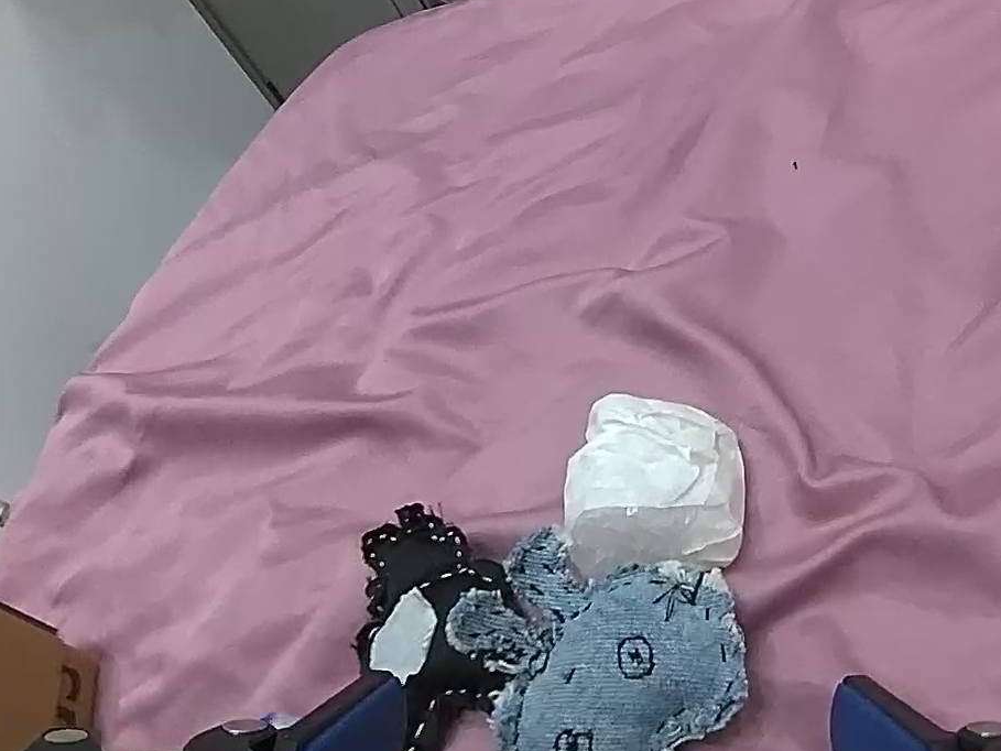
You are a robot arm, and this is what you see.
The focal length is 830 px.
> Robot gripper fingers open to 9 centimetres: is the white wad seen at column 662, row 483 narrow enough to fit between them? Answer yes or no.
Yes.
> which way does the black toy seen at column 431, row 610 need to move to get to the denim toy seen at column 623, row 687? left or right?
Right.
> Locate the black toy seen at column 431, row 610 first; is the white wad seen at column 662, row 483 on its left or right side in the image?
Right.
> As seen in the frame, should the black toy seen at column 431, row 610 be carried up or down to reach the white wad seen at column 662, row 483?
Up.
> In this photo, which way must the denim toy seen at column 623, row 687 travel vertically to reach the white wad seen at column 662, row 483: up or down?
Up.
